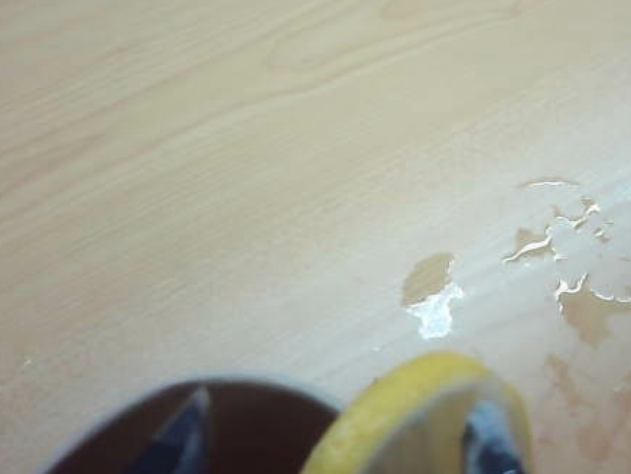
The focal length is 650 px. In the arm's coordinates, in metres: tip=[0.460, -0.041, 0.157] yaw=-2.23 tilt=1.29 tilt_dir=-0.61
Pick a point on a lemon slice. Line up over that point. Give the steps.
Lemon slice: at (406, 438)
Where the gripper would land: (330, 433)
Error right in the image ≈ 0.011 m
Error up in the image ≈ -0.001 m
Image right, in the arm's axes = (cos(yaw), sin(yaw)) = (cos(-2.23), sin(-2.23)) = (-0.612, -0.790)
Image up, in the arm's axes = (-sin(yaw), cos(yaw)) = (0.790, -0.612)
Move = error right × image right + error up × image up = 0.011 × (-0.612, -0.790) + (-0.001) × (0.790, -0.612) = (-0.008, -0.008) m
New position = tip + move = (0.460, -0.041) + (-0.008, -0.008) = (0.452, -0.049) m
Distance to move = √((-0.008)² + (-0.008)²) = 0.011 m
Lined up already (within 0.02 m)? 0.011 < 0.02, so yes
